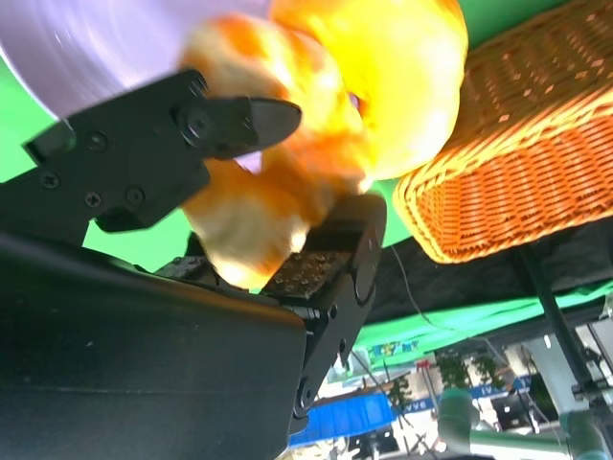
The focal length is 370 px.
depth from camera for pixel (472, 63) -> 8.7 inches
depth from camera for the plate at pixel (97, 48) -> 6.9 inches
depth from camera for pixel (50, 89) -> 7.3 inches
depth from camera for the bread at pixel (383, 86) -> 5.8 inches
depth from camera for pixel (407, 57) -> 5.6 inches
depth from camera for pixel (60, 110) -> 7.6 inches
